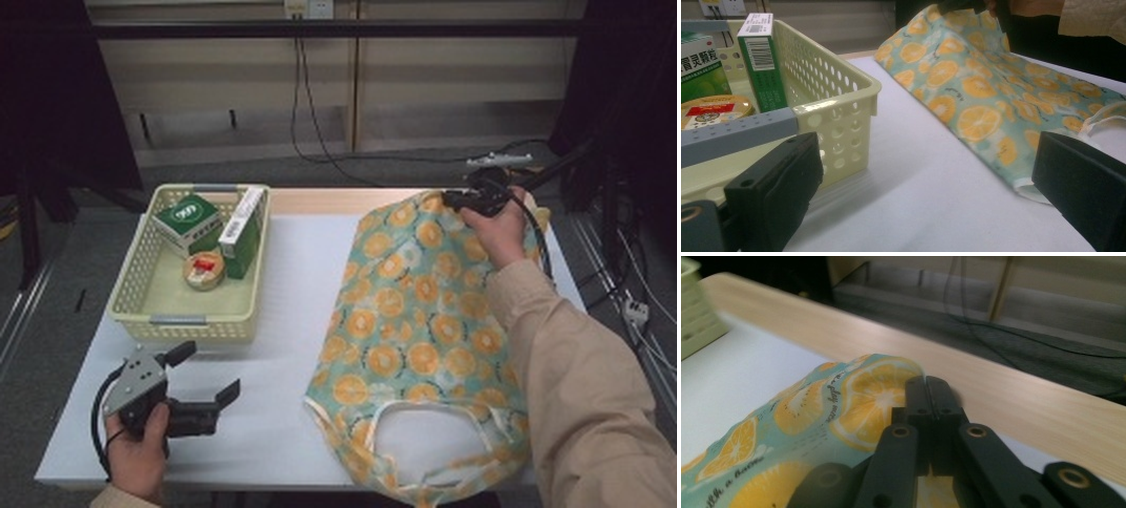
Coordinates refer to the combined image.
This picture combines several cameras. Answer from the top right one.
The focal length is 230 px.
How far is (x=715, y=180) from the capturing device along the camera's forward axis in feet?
0.406

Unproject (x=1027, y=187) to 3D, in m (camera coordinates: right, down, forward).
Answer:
(0.113, 0.056, 0.206)

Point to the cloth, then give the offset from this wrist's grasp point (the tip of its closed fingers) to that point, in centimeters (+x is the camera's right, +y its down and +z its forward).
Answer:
(980, 99), offset (8.4, -4.0, 16.3)

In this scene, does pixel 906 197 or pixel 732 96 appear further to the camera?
pixel 732 96

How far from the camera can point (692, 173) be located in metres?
0.192

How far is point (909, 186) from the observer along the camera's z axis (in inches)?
7.96

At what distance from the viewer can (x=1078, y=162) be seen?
0.229 feet

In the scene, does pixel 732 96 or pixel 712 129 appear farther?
pixel 732 96

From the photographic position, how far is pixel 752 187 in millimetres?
55

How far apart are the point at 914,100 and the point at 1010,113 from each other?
0.436 feet

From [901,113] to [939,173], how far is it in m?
0.110

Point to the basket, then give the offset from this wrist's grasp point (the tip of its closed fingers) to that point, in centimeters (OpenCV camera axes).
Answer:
(832, 99), offset (-5.5, -2.5, 3.1)

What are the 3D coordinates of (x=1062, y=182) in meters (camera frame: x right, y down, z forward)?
(0.054, 0.019, 0.076)

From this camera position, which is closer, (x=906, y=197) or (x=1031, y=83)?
(x=906, y=197)

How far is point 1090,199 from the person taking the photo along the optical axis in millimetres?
67

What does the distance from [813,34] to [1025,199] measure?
153.5 cm

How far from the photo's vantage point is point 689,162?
10.3 centimetres

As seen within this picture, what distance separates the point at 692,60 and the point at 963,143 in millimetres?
305

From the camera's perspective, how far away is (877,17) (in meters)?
1.599
